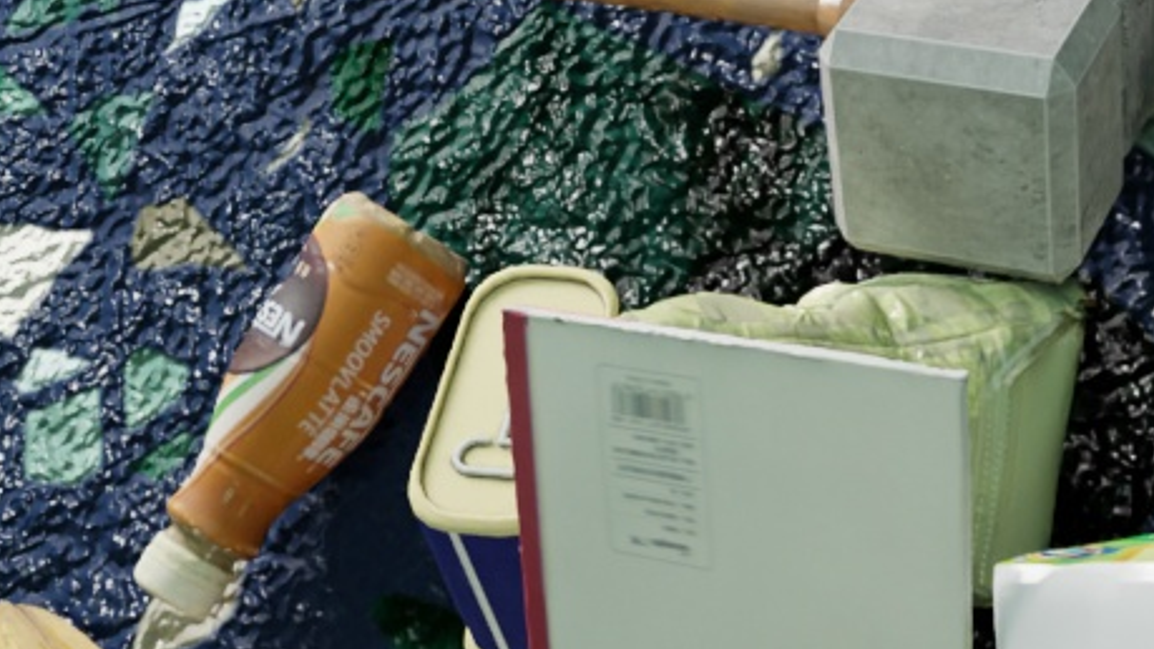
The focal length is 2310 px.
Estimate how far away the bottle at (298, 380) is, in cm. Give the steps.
Edge pixels: (413, 225), (157, 599)
Actual span ≈ 17.1 cm
Apparent span = sqrt((413 - 157)^2 + (599 - 225)^2) = 453 px
Distance = focal length * actual span / apparent span = 2310 * 17.1 / 453 = 87.2 cm
